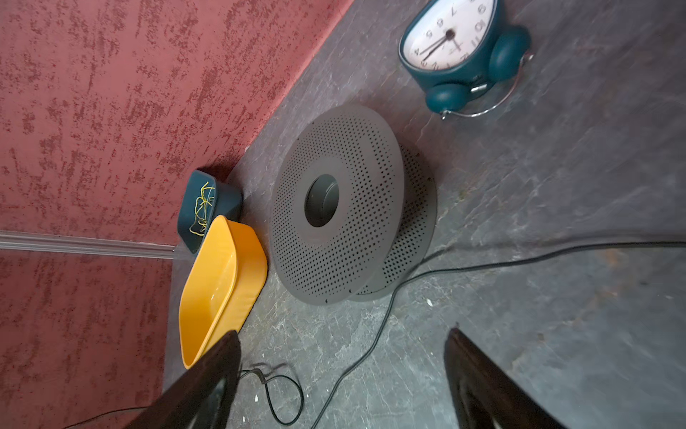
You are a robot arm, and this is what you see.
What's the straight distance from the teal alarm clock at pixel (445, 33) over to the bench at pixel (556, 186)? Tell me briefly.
About 0.147 m.
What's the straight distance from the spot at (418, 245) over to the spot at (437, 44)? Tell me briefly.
About 0.171 m.
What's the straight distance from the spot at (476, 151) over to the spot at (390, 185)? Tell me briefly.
About 0.092 m.
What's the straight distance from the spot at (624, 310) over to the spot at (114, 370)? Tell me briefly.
About 1.027 m.
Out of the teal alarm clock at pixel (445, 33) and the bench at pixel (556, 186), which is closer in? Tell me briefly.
the bench
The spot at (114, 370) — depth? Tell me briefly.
It's roughly 0.674 m from the lens.
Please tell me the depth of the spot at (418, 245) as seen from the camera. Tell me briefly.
I'd estimate 0.241 m.
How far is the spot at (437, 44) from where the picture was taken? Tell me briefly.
Approximately 0.210 m.
